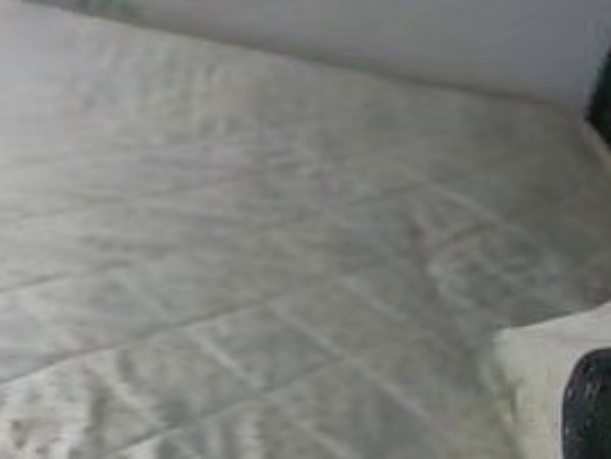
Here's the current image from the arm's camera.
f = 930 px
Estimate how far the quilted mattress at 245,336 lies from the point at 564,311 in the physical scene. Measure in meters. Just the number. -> 0.341
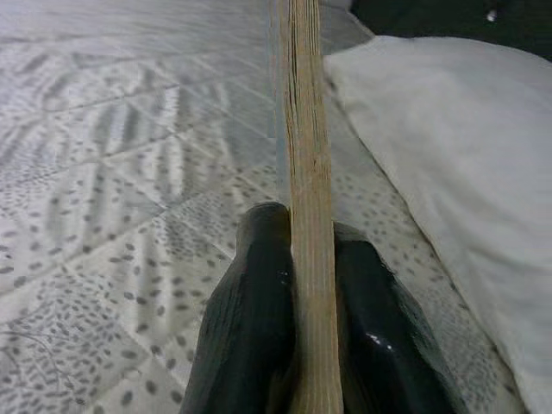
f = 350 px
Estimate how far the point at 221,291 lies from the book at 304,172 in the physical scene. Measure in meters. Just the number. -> 0.030
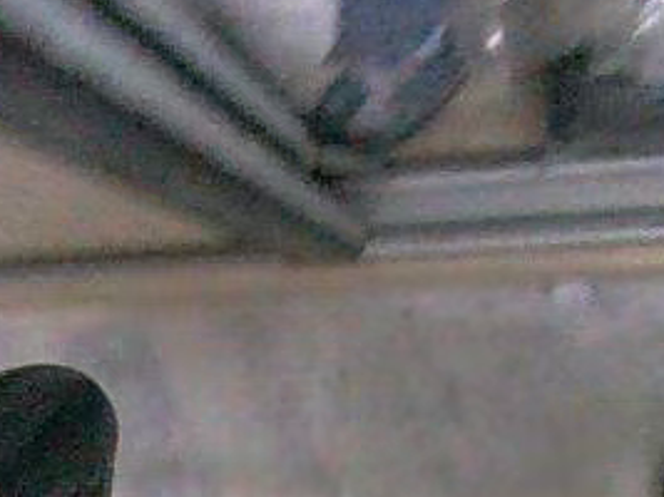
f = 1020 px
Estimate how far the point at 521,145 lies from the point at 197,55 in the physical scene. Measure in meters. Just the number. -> 0.274
